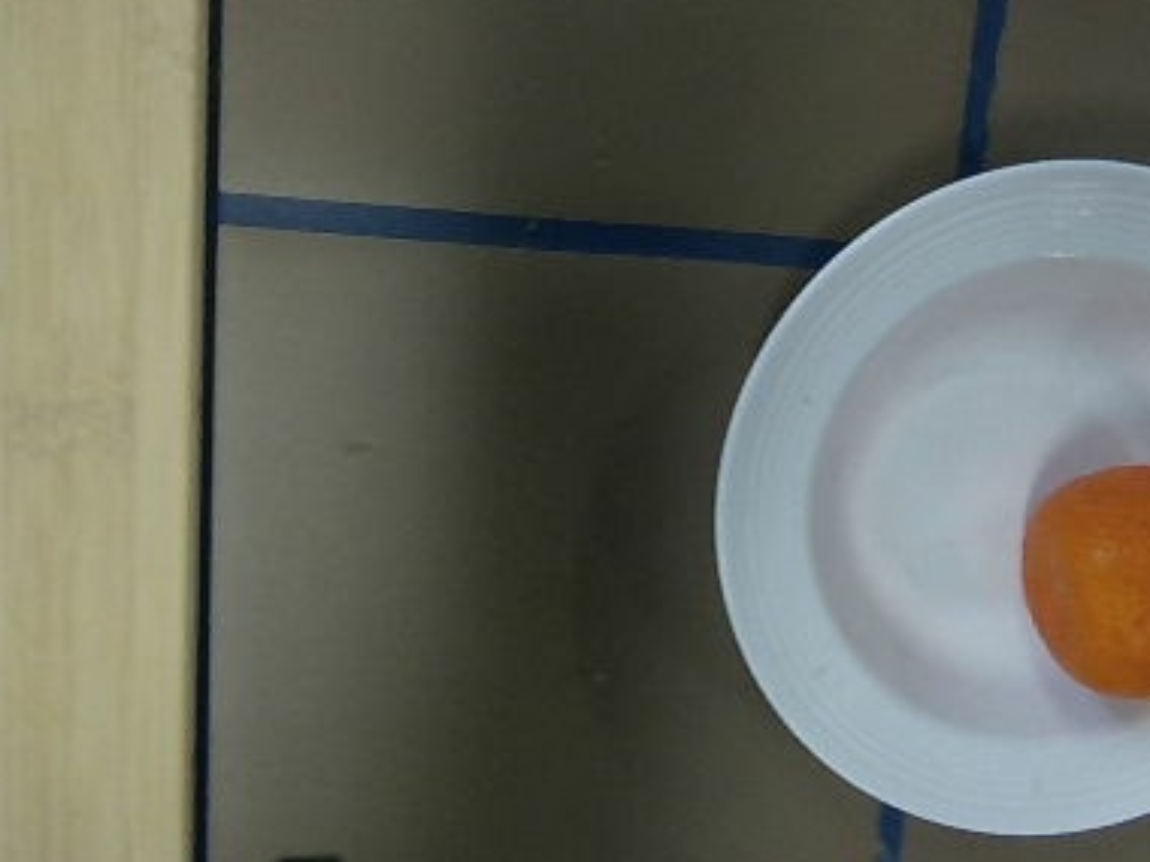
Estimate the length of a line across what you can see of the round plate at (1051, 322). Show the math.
Actual size ≈ 22.2 cm
Edge pixels: (1051, 164), (1051, 830)
Apparent size = 830 − 164 = 666 px
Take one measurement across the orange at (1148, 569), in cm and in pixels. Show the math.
Actual size ≈ 7.1 cm
Edge pixels: (1148, 467), (1148, 694)
Apparent size = 694 − 467 = 227 px
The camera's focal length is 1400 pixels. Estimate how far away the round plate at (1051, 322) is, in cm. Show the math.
Distance from the camera = focal length × actual size / apparent size = 1400 × 22.2 / 666 = 46.7 cm
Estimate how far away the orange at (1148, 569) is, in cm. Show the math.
Distance from the camera = focal length × actual size / apparent size = 1400 × 7.1 / 227 = 43.8 cm
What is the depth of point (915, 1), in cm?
44.2
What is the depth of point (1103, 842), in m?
0.515
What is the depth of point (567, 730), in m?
0.480
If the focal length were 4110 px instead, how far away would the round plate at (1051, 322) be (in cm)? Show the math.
Distance from the camera = focal length × actual size / apparent size = 4110 × 22.2 / 666 = 137.0 cm
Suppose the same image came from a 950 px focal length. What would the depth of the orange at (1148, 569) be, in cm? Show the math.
Distance from the camera = focal length × actual size / apparent size = 950 × 7.1 / 227 = 29.7 cm
